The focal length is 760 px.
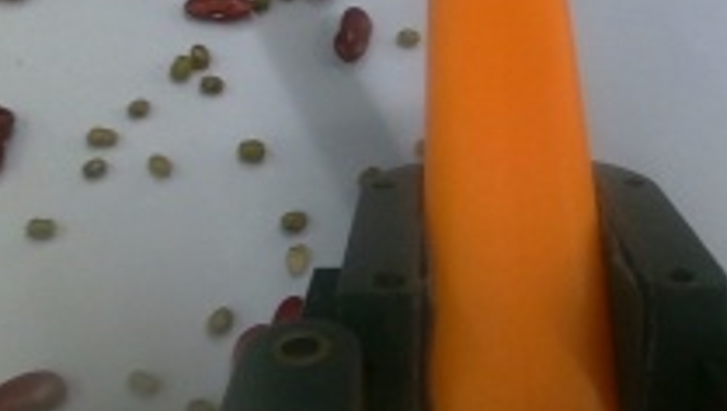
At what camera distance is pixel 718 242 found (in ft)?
0.572

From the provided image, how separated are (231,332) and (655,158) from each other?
0.361 ft

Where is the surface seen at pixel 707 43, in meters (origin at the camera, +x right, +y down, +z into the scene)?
(0.098, -0.046, 0.205)

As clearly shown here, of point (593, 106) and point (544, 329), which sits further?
point (593, 106)

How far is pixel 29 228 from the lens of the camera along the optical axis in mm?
148

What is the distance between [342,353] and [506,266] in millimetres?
22

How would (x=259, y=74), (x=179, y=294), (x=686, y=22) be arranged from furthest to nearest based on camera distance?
(x=686, y=22), (x=259, y=74), (x=179, y=294)

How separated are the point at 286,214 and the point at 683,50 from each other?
12.1 cm

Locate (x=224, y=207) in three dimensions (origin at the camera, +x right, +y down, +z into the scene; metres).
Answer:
(-0.028, 0.000, 0.159)

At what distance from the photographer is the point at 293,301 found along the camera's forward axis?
14.9 cm

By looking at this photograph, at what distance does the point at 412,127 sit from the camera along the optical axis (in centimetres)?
17.5

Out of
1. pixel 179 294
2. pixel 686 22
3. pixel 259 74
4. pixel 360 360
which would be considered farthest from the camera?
pixel 686 22

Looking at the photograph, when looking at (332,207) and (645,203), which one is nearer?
(645,203)

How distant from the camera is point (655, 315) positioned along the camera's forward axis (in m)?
0.072

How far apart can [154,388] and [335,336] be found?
7.8cm

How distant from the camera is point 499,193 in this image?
82 mm

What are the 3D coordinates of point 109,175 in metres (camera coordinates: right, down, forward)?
(-0.051, -0.006, 0.158)

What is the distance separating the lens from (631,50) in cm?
19.8

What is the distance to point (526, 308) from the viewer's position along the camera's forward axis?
8.0cm

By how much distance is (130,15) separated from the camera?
0.581ft

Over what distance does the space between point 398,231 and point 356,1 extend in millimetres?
117

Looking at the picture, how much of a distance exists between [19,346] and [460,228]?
3.68 inches

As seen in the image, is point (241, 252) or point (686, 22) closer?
point (241, 252)
